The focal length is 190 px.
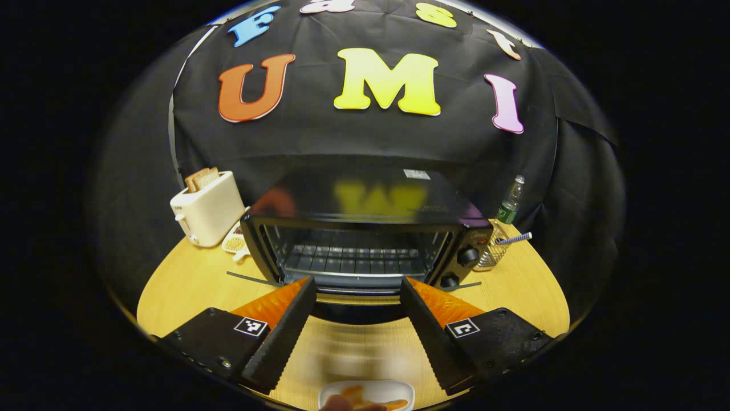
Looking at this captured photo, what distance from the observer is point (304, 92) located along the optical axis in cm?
42.1

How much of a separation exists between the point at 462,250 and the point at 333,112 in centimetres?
50.6

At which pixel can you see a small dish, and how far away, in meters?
(234, 242), 0.360 meters

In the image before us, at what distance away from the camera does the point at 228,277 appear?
0.922 feet

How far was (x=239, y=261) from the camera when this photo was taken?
12.79 inches

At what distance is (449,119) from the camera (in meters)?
0.471

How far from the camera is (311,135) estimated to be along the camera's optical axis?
486 mm

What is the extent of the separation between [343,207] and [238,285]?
0.291 meters

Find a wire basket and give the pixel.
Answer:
[490,254]

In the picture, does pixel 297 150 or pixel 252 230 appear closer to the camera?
pixel 252 230

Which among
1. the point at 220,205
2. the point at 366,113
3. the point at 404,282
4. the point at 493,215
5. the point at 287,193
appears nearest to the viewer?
the point at 404,282

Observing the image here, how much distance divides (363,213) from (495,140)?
619mm

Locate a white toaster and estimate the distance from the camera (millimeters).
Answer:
(208, 208), 317 millimeters

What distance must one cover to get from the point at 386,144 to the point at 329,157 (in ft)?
0.579

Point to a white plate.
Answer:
(399, 388)

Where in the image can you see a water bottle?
[509,202]

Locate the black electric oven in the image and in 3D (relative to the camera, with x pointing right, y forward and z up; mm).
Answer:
(365, 228), at (2, 186, -22)

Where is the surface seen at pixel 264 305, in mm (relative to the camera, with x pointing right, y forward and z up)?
(-63, 89, -69)

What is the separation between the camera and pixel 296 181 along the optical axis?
0.922 feet

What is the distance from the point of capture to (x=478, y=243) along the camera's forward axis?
194 mm

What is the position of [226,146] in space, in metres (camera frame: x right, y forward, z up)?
(-0.470, 0.461, 0.247)

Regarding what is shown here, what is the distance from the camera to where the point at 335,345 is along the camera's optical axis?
197 millimetres

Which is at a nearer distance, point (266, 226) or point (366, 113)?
point (266, 226)
